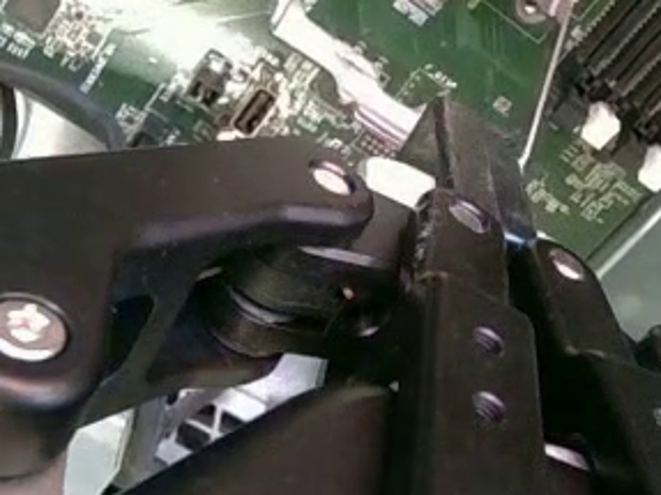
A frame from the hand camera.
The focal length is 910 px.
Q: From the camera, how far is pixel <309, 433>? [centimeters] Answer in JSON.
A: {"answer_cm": 8.0}
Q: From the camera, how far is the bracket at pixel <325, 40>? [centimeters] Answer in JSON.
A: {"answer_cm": 23.2}
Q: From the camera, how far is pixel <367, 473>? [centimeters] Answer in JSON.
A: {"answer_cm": 7.9}
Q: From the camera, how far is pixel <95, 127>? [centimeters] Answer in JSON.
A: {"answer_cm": 22.9}
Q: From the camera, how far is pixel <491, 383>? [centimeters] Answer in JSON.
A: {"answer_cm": 8.7}
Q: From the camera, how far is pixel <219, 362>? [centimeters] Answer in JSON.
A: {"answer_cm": 10.9}
